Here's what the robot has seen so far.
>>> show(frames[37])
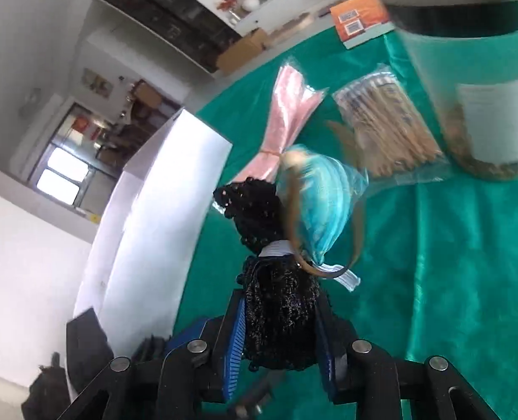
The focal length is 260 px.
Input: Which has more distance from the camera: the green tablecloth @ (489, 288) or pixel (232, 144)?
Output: Pixel (232, 144)
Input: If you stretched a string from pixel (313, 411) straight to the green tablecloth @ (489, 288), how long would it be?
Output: 4.9 inches
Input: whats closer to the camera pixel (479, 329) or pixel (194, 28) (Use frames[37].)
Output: Pixel (479, 329)
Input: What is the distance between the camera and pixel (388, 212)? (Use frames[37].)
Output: 6.0 inches
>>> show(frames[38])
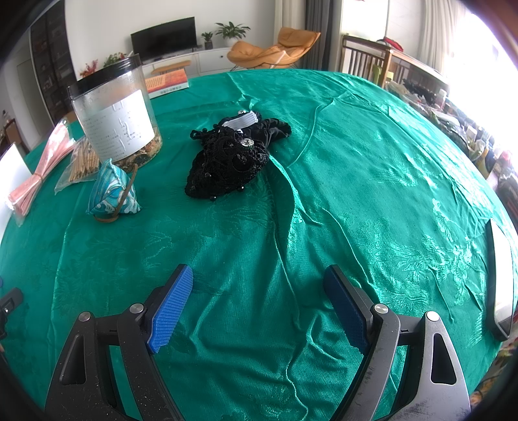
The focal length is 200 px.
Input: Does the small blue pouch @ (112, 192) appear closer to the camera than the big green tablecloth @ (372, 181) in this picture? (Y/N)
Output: Y
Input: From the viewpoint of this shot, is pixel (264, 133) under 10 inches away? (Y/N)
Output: Y
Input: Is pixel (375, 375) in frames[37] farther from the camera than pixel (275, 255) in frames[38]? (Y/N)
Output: N
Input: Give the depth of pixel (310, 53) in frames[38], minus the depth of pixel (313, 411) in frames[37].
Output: 62.8 inches
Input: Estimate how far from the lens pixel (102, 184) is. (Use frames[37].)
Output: 181.6 inches
